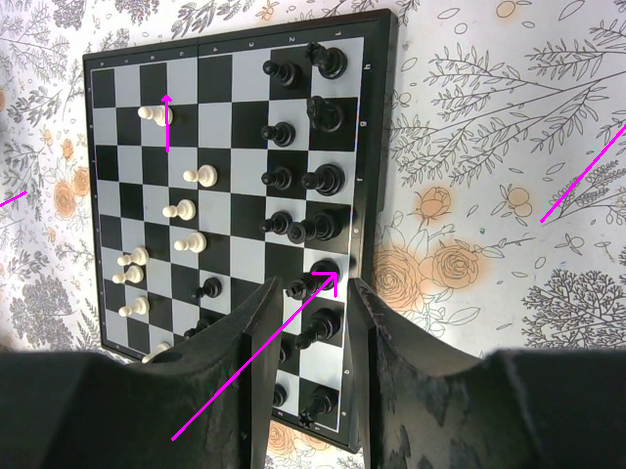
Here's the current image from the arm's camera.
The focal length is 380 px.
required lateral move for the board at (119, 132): left
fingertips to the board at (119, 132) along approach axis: 200 mm
